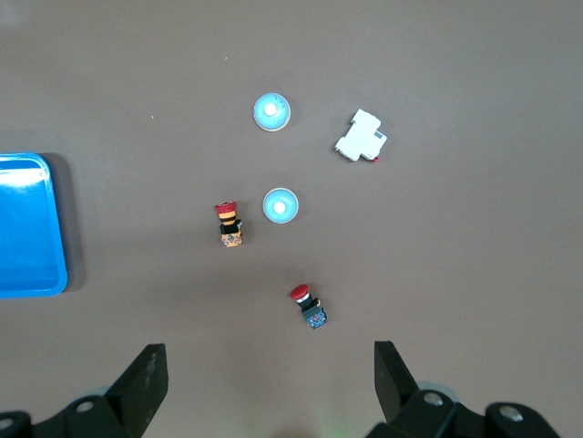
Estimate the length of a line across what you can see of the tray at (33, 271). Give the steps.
True size ≈ 26.2 cm
Edges: (33, 153), (33, 296)
Apparent size = 296 - 153 = 143 px
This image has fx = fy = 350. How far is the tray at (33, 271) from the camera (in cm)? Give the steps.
Distance = focal length × true size / apparent size = 350 × 26.2 / 143 = 64.1 cm
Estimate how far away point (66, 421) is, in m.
0.098
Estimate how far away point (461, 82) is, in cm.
60.1
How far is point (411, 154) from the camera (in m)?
0.623
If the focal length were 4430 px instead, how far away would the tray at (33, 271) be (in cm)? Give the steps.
Distance = focal length × true size / apparent size = 4430 × 26.2 / 143 = 811.7 cm
